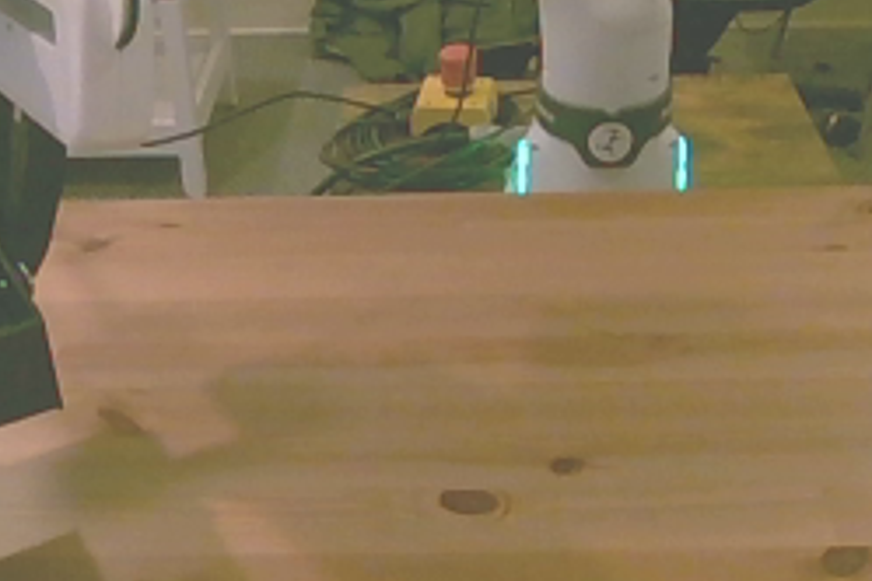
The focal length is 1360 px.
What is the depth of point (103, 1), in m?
0.556
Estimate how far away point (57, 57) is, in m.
0.573
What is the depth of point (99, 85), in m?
0.564
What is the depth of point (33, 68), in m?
0.595
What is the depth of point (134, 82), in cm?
57.3
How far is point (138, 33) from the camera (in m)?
0.567
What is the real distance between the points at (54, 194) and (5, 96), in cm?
5.3
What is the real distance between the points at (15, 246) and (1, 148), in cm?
4.9
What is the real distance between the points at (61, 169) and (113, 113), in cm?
9.3
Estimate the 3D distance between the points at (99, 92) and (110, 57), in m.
0.015
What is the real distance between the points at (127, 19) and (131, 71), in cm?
2.4
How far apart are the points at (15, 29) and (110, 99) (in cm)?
7.1
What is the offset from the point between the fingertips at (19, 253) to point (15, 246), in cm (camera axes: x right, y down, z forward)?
0.5, -0.3, -2.5
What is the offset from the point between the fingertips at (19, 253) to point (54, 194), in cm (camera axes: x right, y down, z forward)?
2.6, -2.8, -3.1
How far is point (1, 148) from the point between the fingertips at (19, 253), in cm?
5.5
